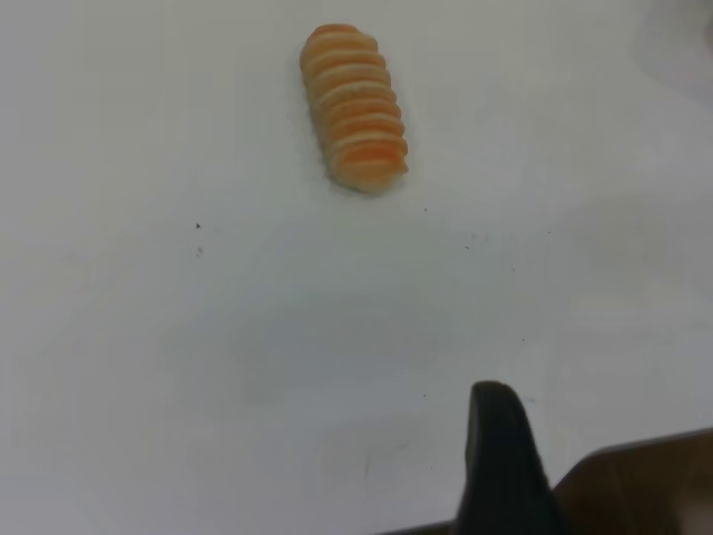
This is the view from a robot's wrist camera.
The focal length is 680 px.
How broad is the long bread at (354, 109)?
2.4 in
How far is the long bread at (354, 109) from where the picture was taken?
18.0 in
